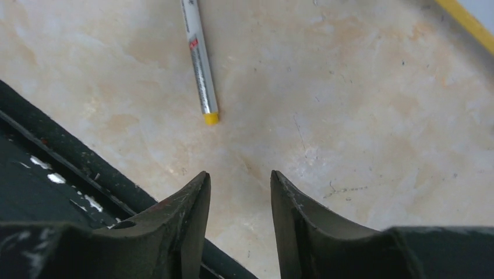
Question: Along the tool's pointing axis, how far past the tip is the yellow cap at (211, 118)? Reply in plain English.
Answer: In the gripper's forward direction, the gap from the tips to the yellow cap at (211, 118) measures 0.041 metres.

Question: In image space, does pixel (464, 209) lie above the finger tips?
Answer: Nope.

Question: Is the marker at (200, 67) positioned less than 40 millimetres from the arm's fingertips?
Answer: Nope.

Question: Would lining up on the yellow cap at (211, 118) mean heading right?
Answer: Nope.

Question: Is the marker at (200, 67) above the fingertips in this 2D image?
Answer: Yep.

